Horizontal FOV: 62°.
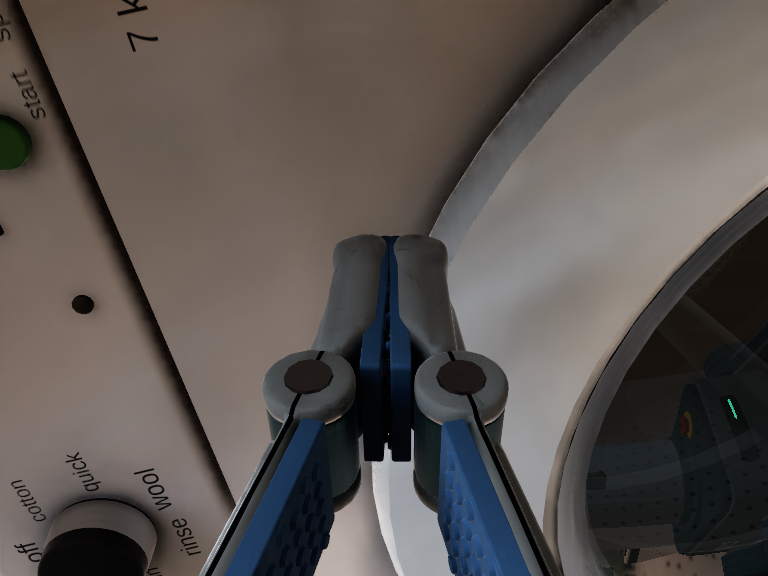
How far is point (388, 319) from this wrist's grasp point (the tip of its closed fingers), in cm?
1.9

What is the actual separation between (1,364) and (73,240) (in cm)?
5.8

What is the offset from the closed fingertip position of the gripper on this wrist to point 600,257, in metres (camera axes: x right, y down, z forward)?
(0.063, -0.015, 0.051)

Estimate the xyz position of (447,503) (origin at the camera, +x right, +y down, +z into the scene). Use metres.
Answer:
(0.009, 0.032, 0.094)

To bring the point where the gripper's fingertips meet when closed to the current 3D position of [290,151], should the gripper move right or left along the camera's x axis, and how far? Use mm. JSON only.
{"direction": "left", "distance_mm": 31}

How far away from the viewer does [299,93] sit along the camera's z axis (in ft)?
0.64

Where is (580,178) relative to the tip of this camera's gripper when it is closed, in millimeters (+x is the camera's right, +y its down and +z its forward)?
(54, -37, 44)

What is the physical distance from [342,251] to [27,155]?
0.391 feet

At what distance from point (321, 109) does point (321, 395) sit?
12.4 centimetres

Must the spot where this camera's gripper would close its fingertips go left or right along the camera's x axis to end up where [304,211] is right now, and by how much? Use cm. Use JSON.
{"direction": "left", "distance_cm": 2.8}

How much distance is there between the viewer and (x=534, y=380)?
0.673 feet

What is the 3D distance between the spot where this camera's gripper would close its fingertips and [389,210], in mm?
86

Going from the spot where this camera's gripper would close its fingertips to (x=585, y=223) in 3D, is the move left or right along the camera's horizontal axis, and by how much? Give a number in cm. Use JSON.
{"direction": "right", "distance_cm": 5.7}

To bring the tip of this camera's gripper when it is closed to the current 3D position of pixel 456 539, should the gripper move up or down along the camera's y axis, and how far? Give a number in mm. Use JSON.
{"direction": "down", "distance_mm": 31}

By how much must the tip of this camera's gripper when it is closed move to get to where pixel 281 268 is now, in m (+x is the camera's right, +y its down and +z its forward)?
(-0.037, -0.013, 0.084)

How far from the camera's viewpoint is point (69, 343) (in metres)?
0.23

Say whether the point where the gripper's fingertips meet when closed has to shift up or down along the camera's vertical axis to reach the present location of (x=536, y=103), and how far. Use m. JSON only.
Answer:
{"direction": "up", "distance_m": 0.059}

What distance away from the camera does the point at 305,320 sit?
9.10 inches

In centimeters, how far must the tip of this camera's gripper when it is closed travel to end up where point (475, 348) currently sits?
7.3

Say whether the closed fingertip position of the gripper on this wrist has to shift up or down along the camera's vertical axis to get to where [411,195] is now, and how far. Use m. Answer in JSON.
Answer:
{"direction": "up", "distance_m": 0.037}
